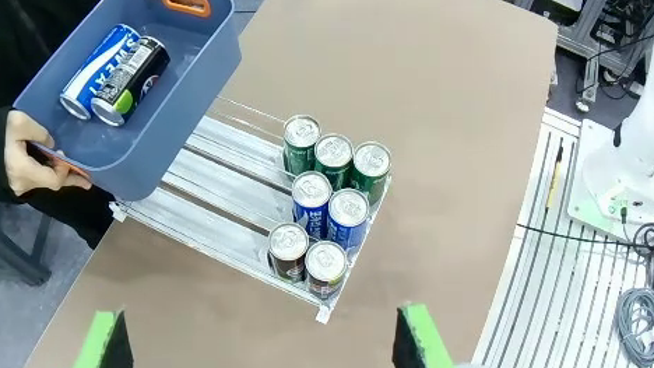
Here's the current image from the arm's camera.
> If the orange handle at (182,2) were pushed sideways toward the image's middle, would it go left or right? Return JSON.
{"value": "right"}
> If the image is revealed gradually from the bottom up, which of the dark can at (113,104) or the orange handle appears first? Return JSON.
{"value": "the dark can"}
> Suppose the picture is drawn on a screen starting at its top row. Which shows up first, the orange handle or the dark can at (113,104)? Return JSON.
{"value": "the orange handle"}
